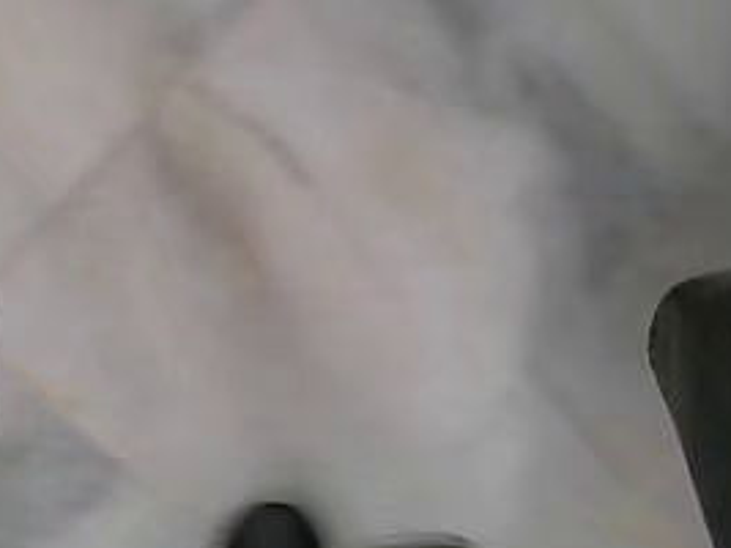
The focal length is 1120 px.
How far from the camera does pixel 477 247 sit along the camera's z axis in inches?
26.91

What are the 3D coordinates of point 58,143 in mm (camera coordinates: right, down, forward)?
(-188, -80, 662)

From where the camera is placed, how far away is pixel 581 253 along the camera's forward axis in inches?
27.24

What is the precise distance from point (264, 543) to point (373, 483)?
0.08m

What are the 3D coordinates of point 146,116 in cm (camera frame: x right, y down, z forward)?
(-13.5, -9.7, 67.0)

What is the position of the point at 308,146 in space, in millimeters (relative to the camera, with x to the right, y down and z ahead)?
(-36, -78, 679)

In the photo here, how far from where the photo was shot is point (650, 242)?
69.9cm

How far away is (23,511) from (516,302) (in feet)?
1.03

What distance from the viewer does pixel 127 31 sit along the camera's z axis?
67.7 cm

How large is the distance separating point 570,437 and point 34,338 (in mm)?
322

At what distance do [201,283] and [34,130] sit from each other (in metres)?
0.14

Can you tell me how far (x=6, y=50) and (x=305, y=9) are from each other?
0.19 meters

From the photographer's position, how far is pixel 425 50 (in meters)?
0.70

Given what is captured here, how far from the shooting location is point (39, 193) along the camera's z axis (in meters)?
0.66

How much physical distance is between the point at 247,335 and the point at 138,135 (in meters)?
0.14

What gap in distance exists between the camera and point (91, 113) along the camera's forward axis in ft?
2.19

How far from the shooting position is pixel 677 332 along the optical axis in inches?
4.06

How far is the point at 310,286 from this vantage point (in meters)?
0.67
